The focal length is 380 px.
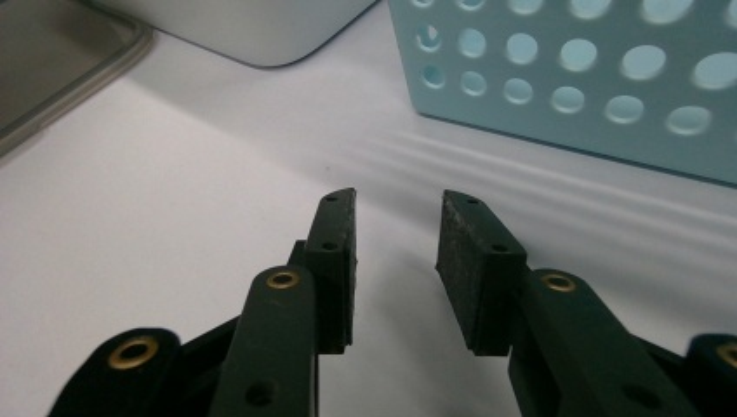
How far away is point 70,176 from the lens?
193 millimetres

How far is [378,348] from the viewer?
4.21 inches

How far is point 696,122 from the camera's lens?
98 mm

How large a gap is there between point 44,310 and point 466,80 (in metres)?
0.181

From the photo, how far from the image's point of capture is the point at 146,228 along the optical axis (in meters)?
0.157

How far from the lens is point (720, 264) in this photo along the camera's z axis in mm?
98

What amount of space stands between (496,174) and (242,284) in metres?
0.095

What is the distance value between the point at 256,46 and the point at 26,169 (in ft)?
0.479

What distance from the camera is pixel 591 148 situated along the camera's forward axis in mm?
123

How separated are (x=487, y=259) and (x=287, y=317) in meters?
0.038

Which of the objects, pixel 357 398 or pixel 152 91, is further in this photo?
pixel 152 91

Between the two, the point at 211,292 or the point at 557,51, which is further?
the point at 211,292

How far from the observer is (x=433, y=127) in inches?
5.95

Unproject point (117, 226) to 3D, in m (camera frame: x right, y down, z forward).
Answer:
(-0.109, 0.008, 0.163)

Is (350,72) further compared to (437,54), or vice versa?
(350,72)

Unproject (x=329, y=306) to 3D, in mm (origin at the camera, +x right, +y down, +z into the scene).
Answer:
(-8, 19, 75)

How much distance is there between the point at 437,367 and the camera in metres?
0.101

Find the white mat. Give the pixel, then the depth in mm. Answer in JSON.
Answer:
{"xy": [172, 209], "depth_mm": 160}
